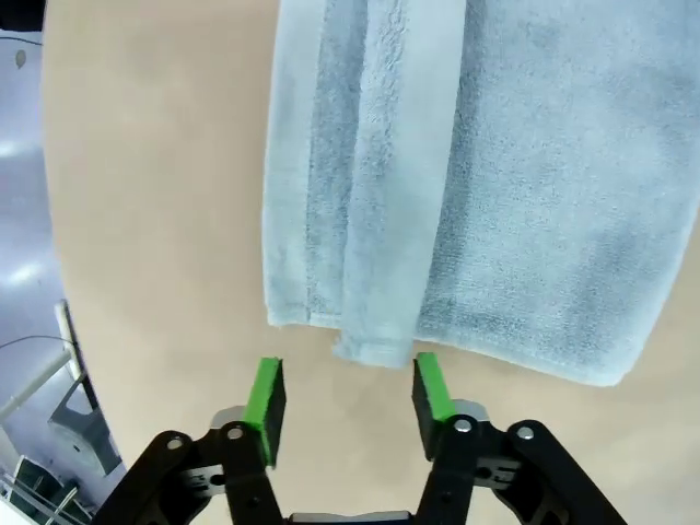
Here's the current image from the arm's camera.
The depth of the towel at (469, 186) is 0.138 meters.
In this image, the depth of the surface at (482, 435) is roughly 0.103 meters.
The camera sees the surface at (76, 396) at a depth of 1.415 meters.
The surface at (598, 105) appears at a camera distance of 0.117 meters.
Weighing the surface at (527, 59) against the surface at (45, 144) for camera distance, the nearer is the surface at (527, 59).
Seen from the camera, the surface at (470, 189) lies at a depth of 0.139 meters.
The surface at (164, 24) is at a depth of 0.130 meters.
